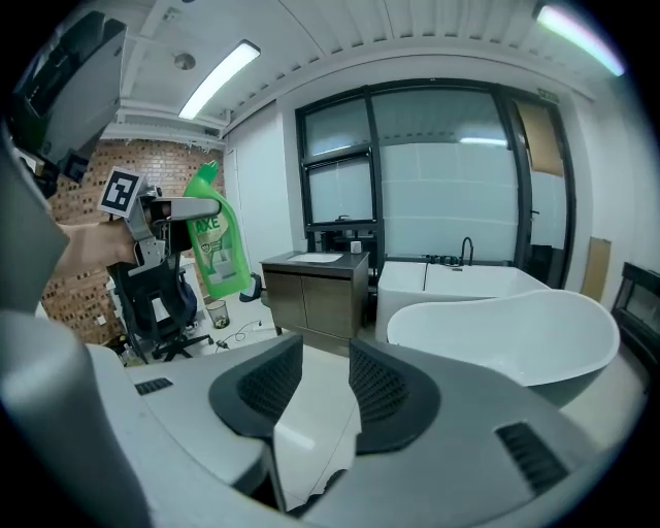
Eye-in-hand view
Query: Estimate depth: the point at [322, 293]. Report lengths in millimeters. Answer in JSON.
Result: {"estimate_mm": 1001}
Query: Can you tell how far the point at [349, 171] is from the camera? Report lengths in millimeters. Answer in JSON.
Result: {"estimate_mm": 1557}
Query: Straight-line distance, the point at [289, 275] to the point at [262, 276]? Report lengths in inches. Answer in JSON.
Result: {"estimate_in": 50.3}
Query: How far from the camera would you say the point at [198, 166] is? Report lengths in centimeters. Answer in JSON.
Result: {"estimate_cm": 164.6}
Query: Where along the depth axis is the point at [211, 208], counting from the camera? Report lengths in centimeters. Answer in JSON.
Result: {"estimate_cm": 20.0}
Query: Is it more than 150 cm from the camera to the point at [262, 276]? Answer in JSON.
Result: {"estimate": true}
